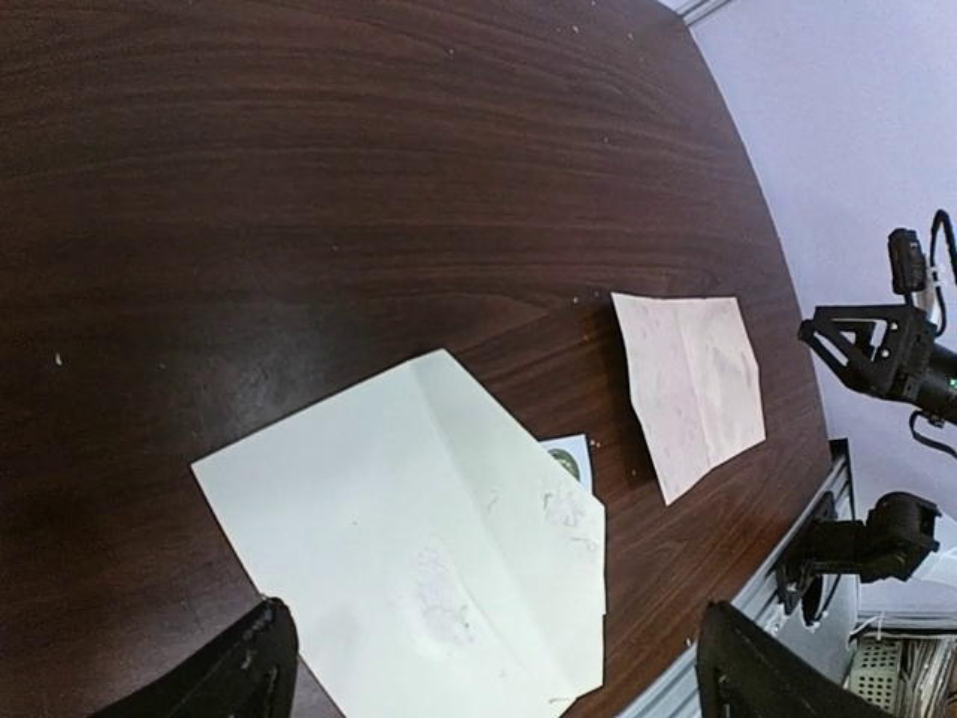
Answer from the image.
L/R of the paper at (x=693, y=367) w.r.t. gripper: Right.
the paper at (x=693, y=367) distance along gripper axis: 11.4 in.
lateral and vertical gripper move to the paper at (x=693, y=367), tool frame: Right 6.2 in and down 2.6 in.
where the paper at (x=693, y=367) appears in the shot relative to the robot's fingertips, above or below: Above.
